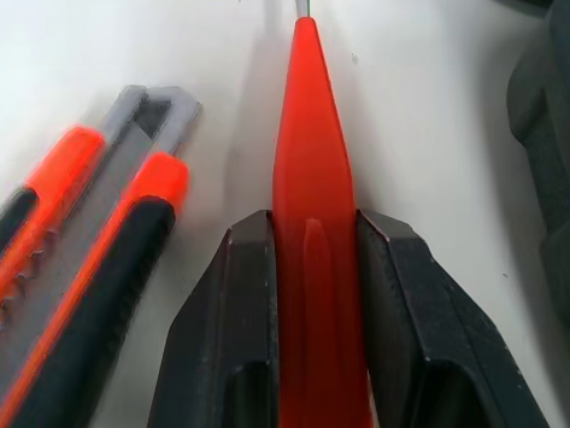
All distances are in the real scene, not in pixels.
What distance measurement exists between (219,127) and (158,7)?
0.142ft

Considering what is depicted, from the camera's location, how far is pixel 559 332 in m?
0.095

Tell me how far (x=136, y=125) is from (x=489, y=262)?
0.083 meters

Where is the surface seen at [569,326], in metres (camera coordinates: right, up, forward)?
(0.054, -0.021, 0.091)

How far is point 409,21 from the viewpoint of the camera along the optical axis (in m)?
0.127

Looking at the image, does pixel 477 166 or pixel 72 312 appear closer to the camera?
pixel 72 312

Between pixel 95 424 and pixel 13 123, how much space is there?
0.227ft

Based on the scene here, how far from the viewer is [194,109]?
110 mm

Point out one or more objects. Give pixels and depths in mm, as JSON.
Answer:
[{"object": "orange-black utility knife", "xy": [71, 261], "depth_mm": 90}, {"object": "thin orange tester pen", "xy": [305, 105], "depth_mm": 103}]

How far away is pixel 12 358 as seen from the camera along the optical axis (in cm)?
8.0

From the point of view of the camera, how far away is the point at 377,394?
0.078 meters

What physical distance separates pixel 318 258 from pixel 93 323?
40 mm

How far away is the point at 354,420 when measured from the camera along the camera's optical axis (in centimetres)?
7.8

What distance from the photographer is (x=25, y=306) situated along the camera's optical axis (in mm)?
86

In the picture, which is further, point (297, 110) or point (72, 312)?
point (297, 110)

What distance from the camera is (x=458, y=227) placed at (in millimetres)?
102

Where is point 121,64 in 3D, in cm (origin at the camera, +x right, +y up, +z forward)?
(-4.1, 3.8, 11.7)
